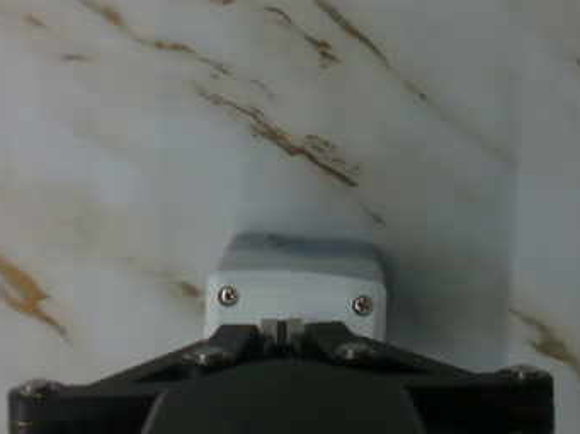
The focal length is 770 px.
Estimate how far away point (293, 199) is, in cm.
35.7
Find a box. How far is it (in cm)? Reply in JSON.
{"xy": [295, 281], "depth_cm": 28.0}
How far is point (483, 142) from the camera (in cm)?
35.3
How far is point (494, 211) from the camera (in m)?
0.354
